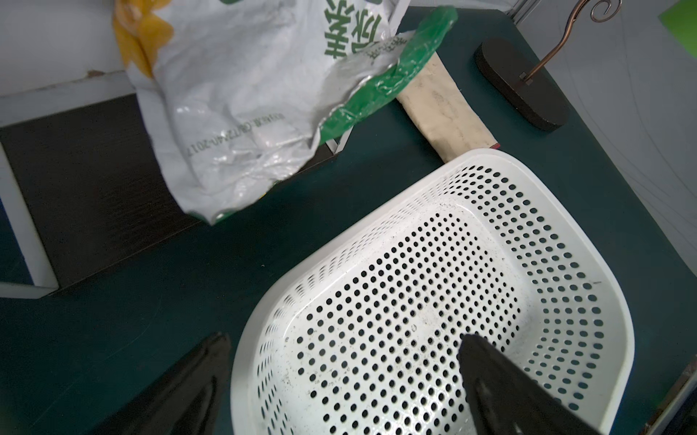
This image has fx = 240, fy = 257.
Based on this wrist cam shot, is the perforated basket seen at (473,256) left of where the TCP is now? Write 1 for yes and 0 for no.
0
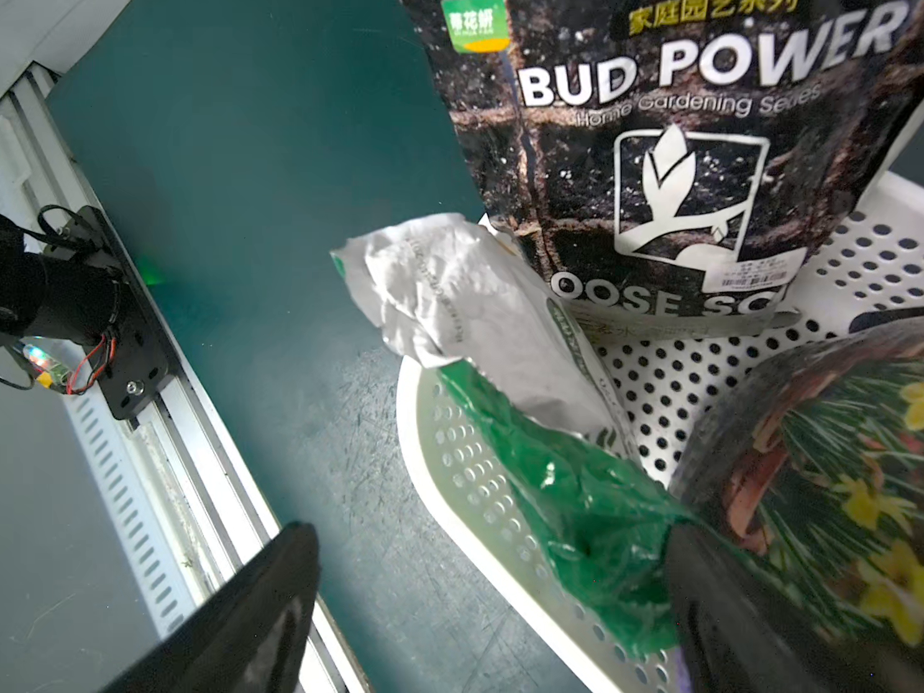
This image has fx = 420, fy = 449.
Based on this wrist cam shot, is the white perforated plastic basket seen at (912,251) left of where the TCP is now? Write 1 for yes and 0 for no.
0
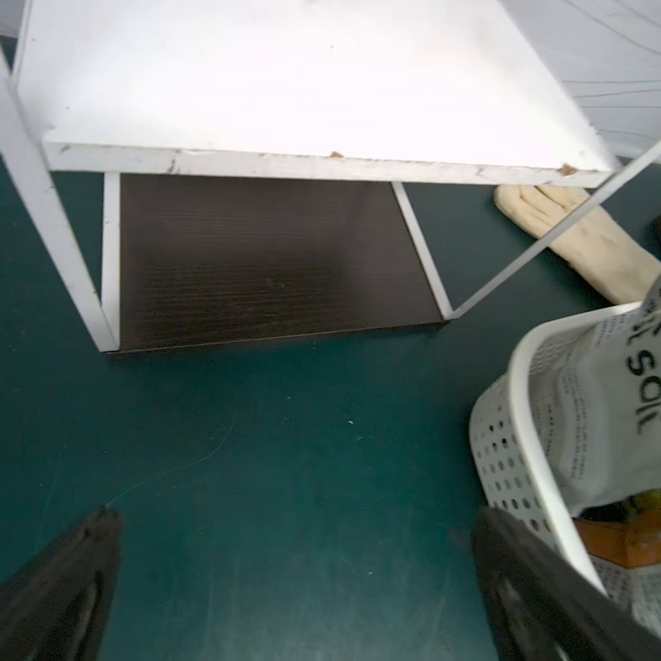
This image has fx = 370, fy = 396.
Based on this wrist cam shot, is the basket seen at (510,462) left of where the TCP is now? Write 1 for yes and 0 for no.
0
